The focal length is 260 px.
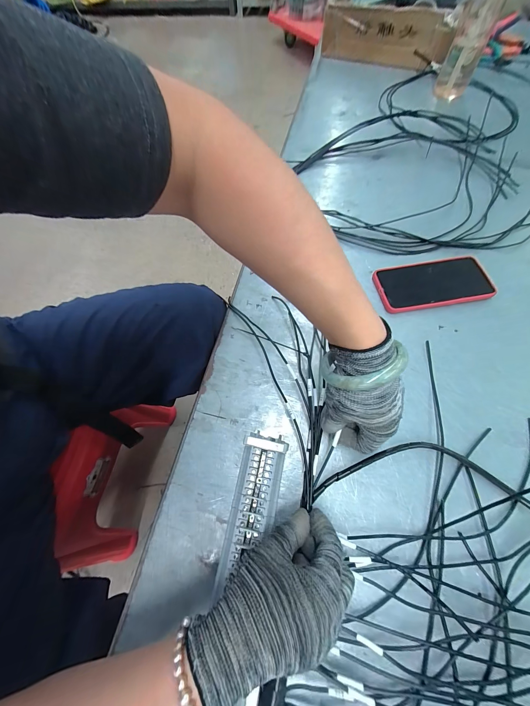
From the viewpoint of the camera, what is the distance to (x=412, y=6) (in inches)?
27.48

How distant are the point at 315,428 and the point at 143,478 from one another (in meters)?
0.618

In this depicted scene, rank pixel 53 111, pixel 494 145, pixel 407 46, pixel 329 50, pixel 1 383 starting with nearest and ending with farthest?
pixel 53 111
pixel 1 383
pixel 494 145
pixel 407 46
pixel 329 50

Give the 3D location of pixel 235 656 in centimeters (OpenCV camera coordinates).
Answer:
(-1.9, 19.2, 16.3)

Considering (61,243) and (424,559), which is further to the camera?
(61,243)

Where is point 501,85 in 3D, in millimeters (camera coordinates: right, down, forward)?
(628, -712, 685)

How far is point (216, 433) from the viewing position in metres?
0.319

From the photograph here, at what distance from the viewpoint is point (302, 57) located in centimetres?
177.5

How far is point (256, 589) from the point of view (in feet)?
0.604

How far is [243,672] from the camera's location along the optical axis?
16.2 centimetres

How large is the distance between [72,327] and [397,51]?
1.131m

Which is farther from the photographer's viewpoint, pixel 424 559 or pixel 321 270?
pixel 424 559

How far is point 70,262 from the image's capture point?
1079 millimetres

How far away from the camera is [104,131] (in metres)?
0.132

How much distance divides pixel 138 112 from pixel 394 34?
104.4 cm

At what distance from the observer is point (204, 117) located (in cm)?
16.4

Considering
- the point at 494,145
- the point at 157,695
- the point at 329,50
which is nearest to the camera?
the point at 157,695

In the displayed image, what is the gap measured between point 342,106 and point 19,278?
1329 mm

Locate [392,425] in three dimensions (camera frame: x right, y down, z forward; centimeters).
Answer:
(11.4, 6.5, 23.2)

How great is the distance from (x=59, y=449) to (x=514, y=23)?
5.515ft

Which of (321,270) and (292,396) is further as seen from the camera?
(292,396)

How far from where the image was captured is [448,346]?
0.363 metres

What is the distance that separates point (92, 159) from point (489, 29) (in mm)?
956
